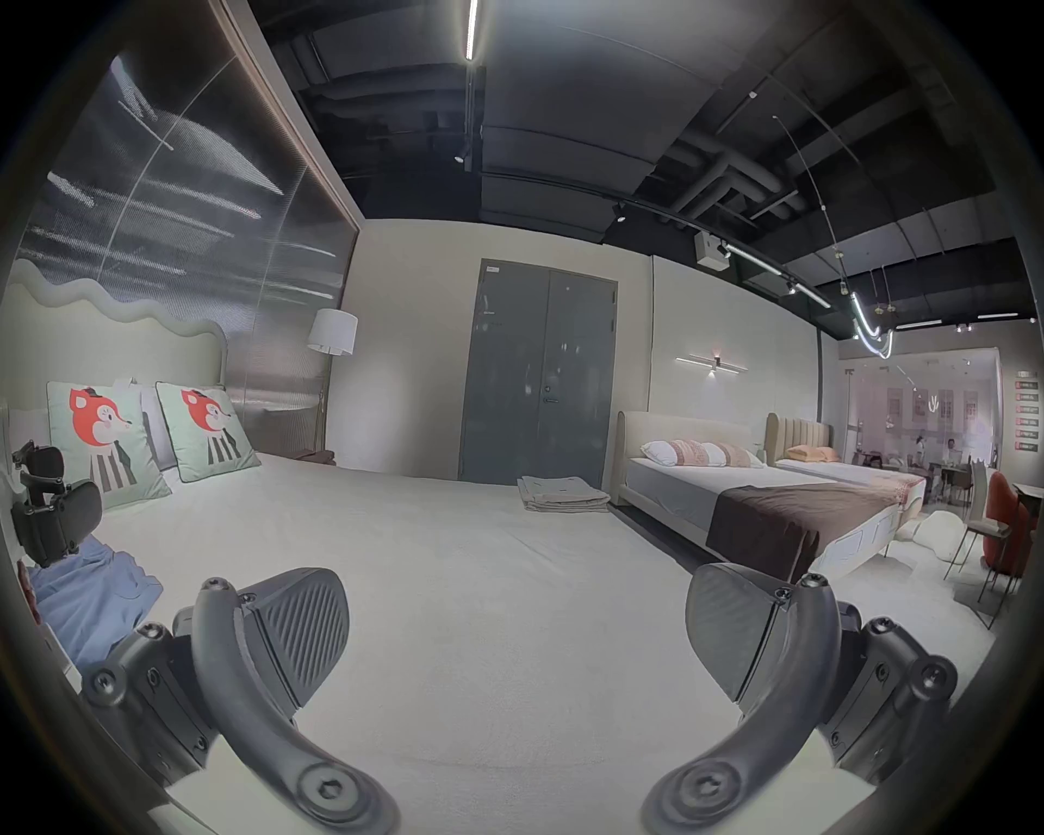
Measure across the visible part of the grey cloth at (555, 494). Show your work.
True span ≈ 31.4 cm
Edges: (520, 494), (607, 495)
Span in pixels = √((607 − 520)² + (495 − 494)²) = 87 px
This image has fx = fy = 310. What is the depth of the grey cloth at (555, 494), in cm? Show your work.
Depth = focal length × true span ÷ span in pixels = 310 × 31.4 ÷ 87 = 111.9 cm
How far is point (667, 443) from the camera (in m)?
2.639
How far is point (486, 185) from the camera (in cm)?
221.6
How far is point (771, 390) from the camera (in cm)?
334.4
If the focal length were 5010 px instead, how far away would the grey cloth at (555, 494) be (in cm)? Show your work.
Depth = focal length × true span ÷ span in pixels = 5010 × 31.4 ÷ 87 = 1808.2 cm
